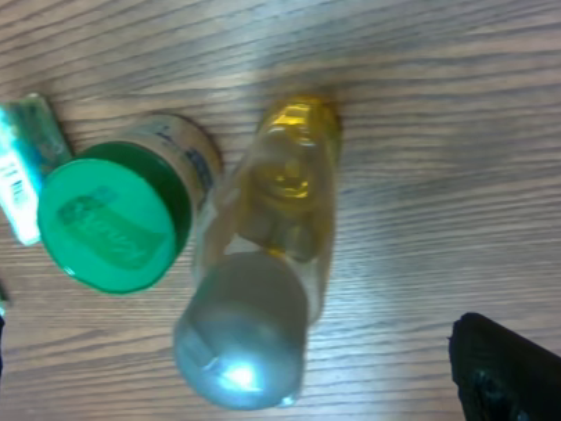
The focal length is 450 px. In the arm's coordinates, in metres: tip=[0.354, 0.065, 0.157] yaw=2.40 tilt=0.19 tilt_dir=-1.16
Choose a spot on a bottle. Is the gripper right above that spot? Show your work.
Bottle: at (261, 266)
Where the gripper would land: (239, 323)
Offset right in the picture ≈ 0.003 m
Offset up in the picture ≈ 0.006 m
Picture right, in the arm's axes = (cos(yaw), sin(yaw)) = (cos(2.40), sin(2.40)) = (-0.737, 0.675)
Picture up, in the arm's axes = (-sin(yaw), cos(yaw)) = (-0.675, -0.737)
Move = offset right × picture right + offset up × picture up = 0.003 × (-0.737, 0.675) + 0.006 × (-0.675, -0.737) = (-0.006, -0.002) m
New position = tip + move = (0.354, 0.065) + (-0.006, -0.002) = (0.348, 0.063) m
Distance to move = √((-0.006)² + (-0.002)²) = 0.006 m
Lined up (within 0.02 m)? 0.006 < 0.02, so yes
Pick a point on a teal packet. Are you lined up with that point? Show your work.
Teal packet: at (11, 135)
Where the gripper would land: (239, 323)
Offset right in the picture ≈ -0.140 m
Offset up in the picture ≈ 0.002 m
Picture right, in the arm's axes = (cos(yaw), sin(yaw)) = (cos(2.40), sin(2.40)) = (-0.737, 0.675)
Picture up, in the arm's axes = (-sin(yaw), cos(yaw)) = (-0.675, -0.737)
Move = offset right × picture right + offset up × picture up = -0.140 × (-0.737, 0.675) + 0.002 × (-0.675, -0.737) = (0.102, -0.096) m
New position = tip + move = (0.354, 0.065) + (0.102, -0.096) = (0.456, -0.031) m
Distance to move = √(0.102² + (-0.096)²) = 0.140 m
Lined up (within 0.02 m)? 0.140 ≥ 0.02, so no
